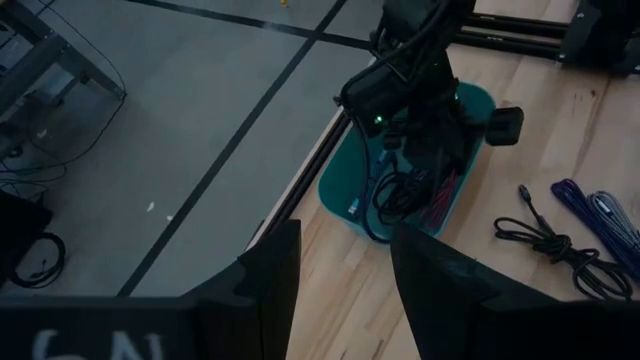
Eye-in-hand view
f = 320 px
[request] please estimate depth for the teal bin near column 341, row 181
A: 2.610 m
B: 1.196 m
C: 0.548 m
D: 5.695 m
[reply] C: 0.548 m
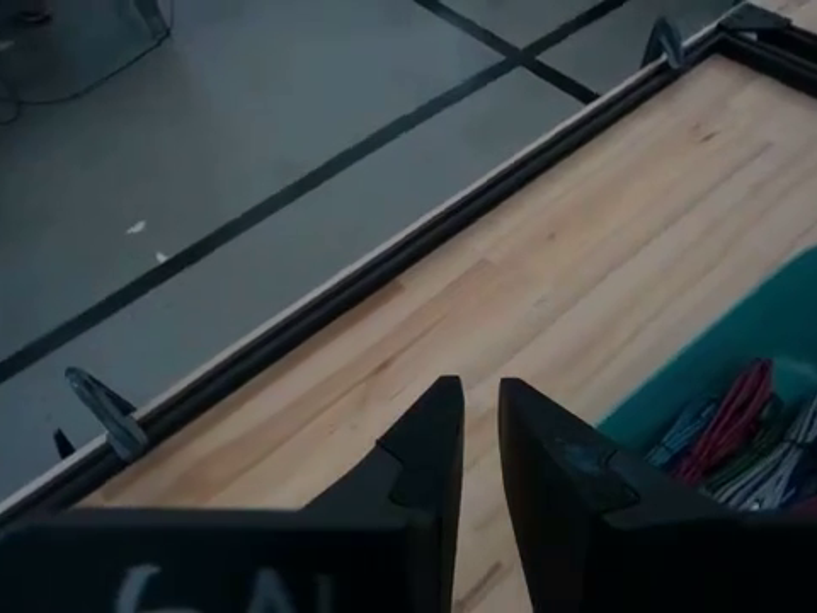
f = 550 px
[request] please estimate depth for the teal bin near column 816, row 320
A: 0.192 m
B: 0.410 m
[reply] B: 0.410 m
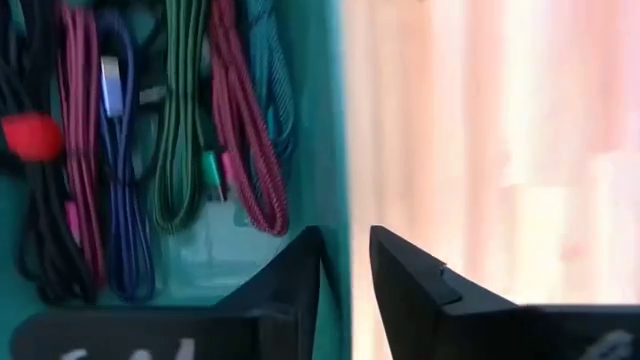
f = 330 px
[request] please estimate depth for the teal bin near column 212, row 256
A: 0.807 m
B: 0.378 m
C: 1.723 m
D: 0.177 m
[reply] D: 0.177 m
